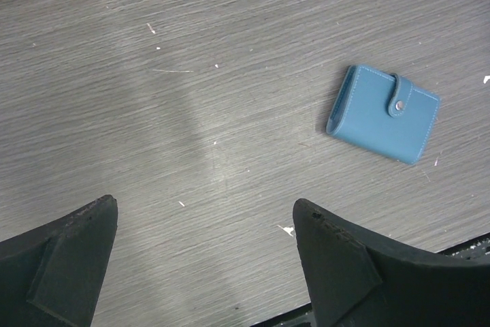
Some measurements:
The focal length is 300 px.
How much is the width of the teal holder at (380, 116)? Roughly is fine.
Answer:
11 centimeters
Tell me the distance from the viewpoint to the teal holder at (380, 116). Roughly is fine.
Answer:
29 centimeters
